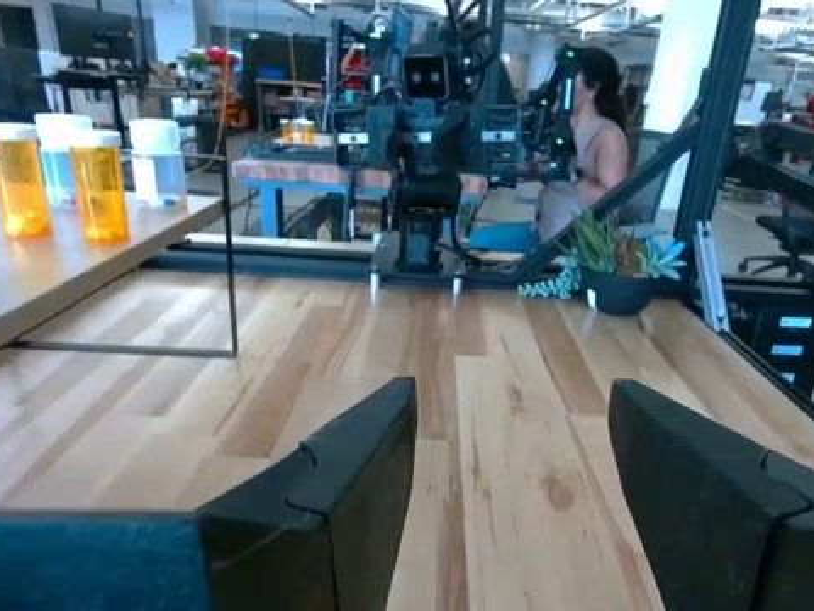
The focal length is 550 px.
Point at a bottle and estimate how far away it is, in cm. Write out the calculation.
Location: (7, 138)
Opposite edges: (3, 123), (22, 237)
Size in the image = sqrt((22 - 3)^2 + (237 - 123)^2) = 116 px
True size: about 6.3 cm
Distance = focal length * true size / size in the image = 550 * 6.3 / 116 = 29.9 cm
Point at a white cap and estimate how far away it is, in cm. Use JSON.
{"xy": [155, 133], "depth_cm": 39.2}
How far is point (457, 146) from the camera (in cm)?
57.5
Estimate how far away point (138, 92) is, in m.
4.140
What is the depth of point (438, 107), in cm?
56.8
